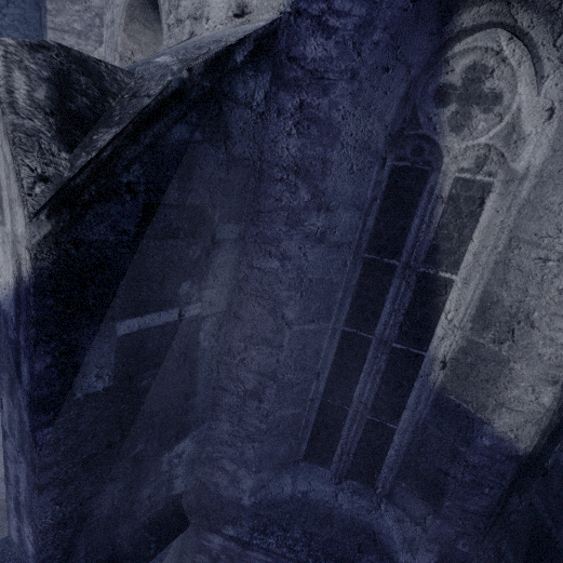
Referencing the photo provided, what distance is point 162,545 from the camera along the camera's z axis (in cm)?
254

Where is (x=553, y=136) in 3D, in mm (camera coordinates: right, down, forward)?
(1491, -790, 2024)

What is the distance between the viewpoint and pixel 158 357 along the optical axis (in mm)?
2036

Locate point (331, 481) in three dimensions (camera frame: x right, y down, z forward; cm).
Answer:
(42, 173, 294)

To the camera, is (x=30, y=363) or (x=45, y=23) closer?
(x=30, y=363)

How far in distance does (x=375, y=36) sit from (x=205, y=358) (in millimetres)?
2165

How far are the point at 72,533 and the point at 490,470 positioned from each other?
8.92 feet

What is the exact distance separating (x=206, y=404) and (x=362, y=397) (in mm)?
1222

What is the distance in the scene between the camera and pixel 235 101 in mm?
1852

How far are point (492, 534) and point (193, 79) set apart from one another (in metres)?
3.44

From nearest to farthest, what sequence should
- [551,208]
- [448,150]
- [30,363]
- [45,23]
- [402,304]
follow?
1. [30,363]
2. [551,208]
3. [448,150]
4. [402,304]
5. [45,23]

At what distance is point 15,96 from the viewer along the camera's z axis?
123 centimetres

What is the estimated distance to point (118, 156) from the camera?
4.77 ft

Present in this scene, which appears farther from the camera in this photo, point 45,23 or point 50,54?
point 45,23

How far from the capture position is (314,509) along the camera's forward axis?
2844mm

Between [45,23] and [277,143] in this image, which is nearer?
[277,143]

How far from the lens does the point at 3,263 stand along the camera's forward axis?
153 cm

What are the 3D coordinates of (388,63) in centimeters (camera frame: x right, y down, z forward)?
(58, -119, 199)

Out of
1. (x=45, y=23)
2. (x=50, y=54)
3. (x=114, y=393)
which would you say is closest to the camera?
(x=50, y=54)

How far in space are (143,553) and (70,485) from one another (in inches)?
42.2

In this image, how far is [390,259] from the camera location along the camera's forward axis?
2.45 meters

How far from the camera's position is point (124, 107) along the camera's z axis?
150 centimetres

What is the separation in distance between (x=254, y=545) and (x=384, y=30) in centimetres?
367
